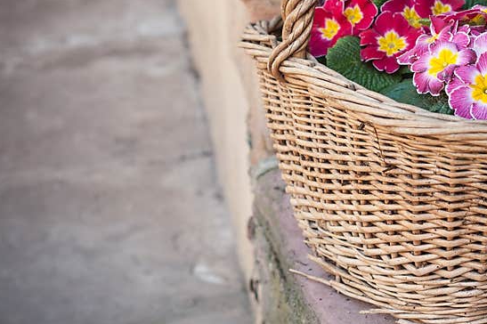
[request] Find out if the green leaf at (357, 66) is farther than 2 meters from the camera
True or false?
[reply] false
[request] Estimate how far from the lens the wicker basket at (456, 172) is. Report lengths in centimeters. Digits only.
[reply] 74.6
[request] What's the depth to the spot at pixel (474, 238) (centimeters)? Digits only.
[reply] 76.7
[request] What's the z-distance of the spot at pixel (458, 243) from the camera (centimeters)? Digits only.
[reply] 77.0
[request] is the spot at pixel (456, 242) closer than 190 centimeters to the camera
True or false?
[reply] true
